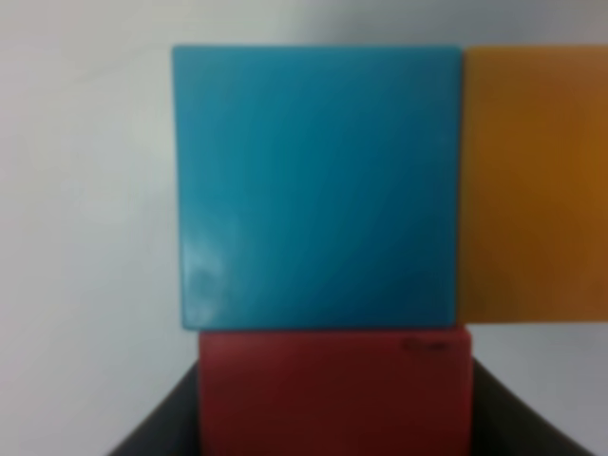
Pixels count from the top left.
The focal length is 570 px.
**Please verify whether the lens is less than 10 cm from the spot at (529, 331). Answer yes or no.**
no

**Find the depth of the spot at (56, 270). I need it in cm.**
Looks like 22.9 cm.

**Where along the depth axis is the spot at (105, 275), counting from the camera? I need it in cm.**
22.9 cm.

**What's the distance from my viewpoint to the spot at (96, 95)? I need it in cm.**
21.3 cm, roughly.

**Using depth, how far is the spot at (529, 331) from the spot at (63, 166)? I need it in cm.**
About 19.3 cm apart.

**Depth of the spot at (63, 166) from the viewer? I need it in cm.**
Approximately 22.0 cm.

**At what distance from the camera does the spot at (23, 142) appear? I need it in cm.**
I'd estimate 21.8 cm.

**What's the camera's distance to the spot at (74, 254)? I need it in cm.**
It's about 22.8 cm away.

